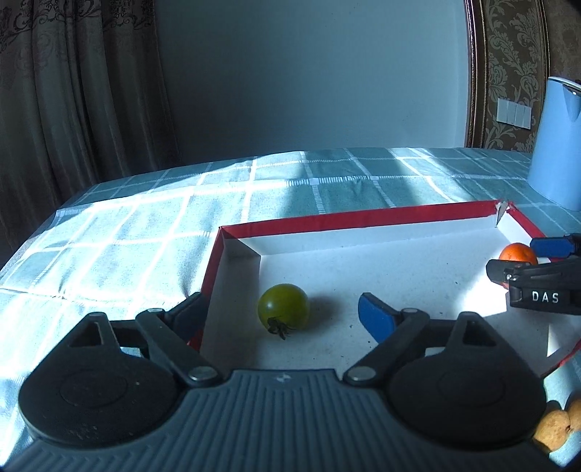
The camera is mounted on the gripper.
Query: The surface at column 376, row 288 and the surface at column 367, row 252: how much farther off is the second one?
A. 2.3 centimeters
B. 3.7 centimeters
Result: B.
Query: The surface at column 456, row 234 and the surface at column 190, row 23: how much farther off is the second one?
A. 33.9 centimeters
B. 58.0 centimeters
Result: B.
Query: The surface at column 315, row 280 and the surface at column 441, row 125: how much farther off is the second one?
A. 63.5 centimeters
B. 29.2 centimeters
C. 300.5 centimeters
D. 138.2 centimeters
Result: A.
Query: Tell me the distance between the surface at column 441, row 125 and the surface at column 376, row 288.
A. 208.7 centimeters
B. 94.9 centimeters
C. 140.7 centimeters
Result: B.
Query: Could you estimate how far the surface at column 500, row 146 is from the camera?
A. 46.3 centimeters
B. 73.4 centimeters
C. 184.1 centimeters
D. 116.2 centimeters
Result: B.
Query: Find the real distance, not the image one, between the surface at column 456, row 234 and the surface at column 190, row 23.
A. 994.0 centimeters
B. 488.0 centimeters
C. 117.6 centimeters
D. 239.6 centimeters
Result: C.
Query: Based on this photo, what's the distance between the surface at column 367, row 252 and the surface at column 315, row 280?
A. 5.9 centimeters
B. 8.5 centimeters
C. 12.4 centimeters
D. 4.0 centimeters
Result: A.
